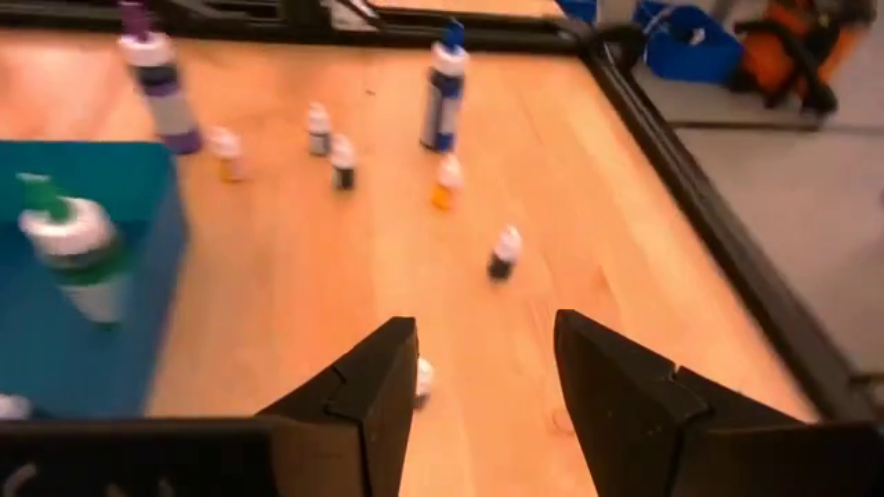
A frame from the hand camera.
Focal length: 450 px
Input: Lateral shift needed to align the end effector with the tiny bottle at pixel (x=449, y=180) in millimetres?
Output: left by 8
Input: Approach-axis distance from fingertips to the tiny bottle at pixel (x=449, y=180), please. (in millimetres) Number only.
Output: 274
